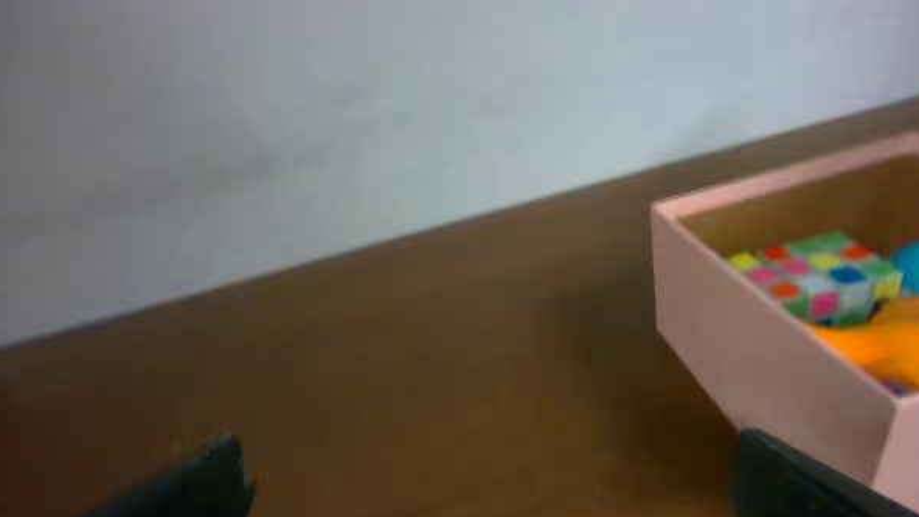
Question: How far is the yellow duck toy at <915, 348> from where the fingertips are (m)? No need to be exact.
Answer: 0.20 m.

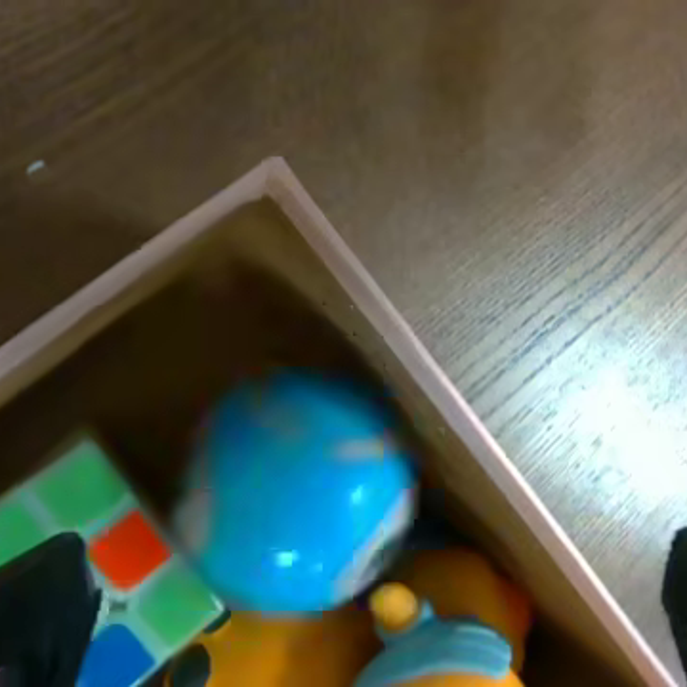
Question: How far is the small blue ball at <292, 518> from where the fingertips are (m)? No need to be exact.
Answer: 0.07 m.

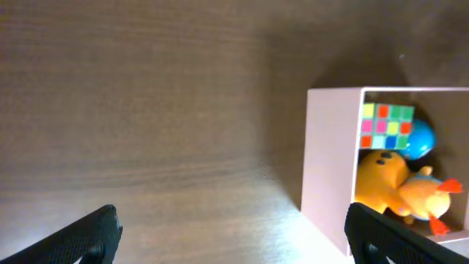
Question: How far is the multicoloured cube at <386, 118> from where the fingertips are (m)? No need to be exact.
Answer: 0.28 m.

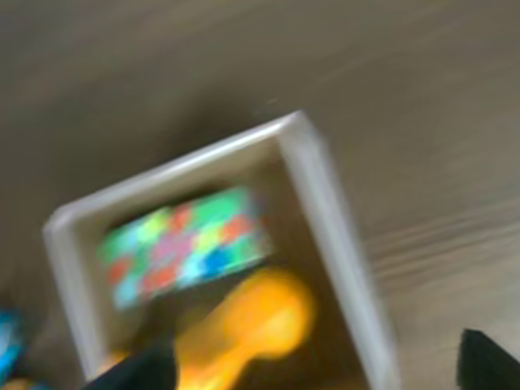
Question: How far is the multicoloured cube at <197, 240> from where the fingertips are (m)? No need to be exact.
Answer: 0.25 m.

